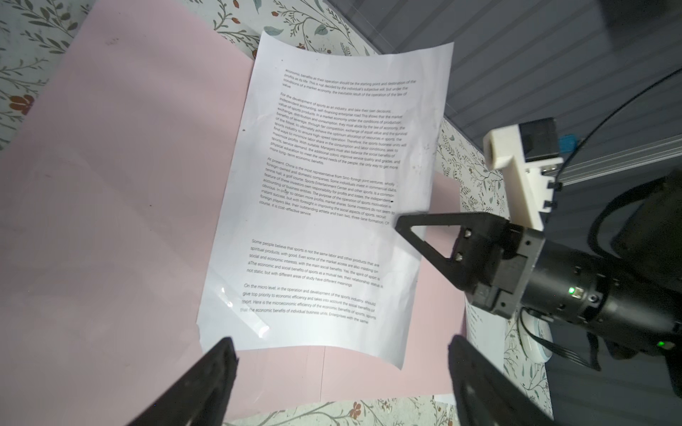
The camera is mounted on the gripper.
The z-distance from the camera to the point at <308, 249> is 26.2 cm.
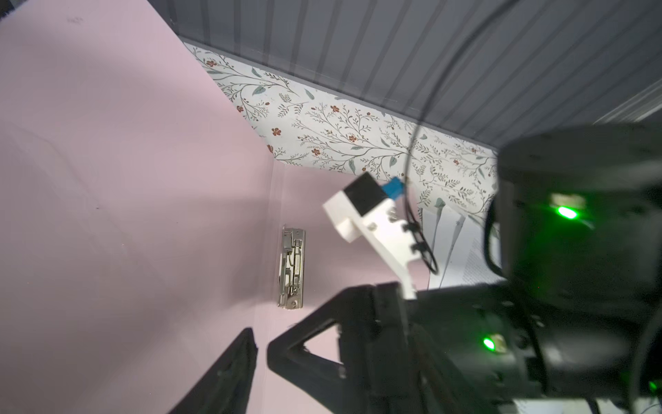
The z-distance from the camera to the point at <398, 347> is 10.8 cm.
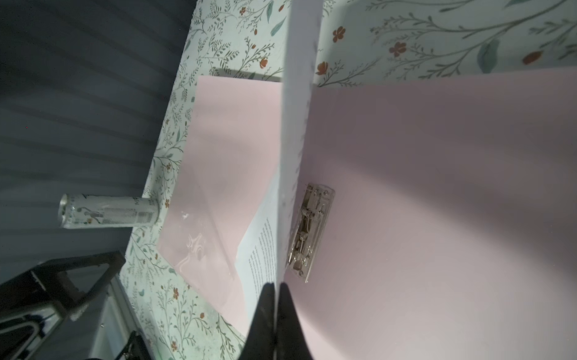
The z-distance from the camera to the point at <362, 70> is 22.6 cm.
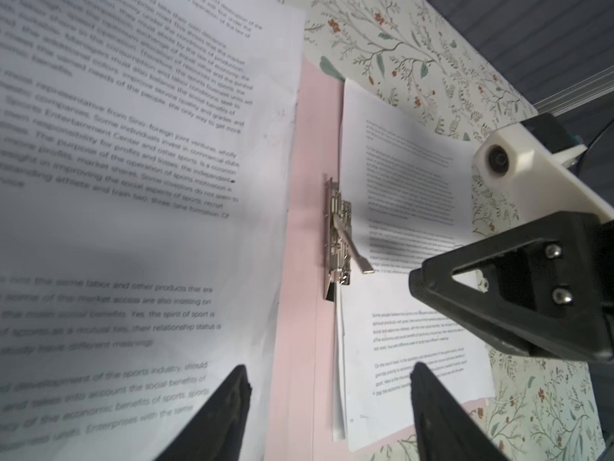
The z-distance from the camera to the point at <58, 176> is 14.3 cm.
